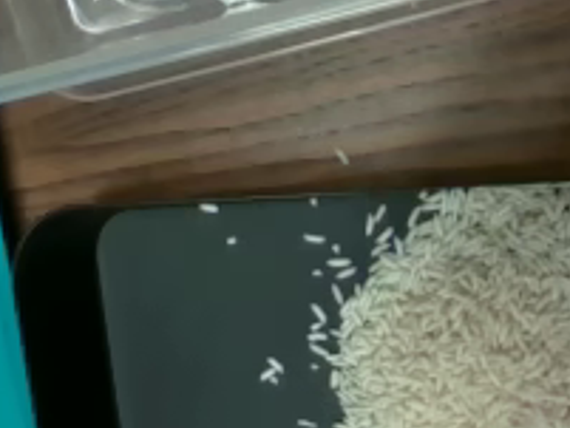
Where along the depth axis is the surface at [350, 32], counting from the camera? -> From the viewpoint of this photo, the surface at [350, 32] is 274 mm away.
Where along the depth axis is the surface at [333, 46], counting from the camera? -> From the viewpoint of this photo, the surface at [333, 46] is 276 mm away.
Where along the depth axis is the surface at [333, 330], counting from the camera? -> From the viewpoint of this photo, the surface at [333, 330] is 291 mm away.
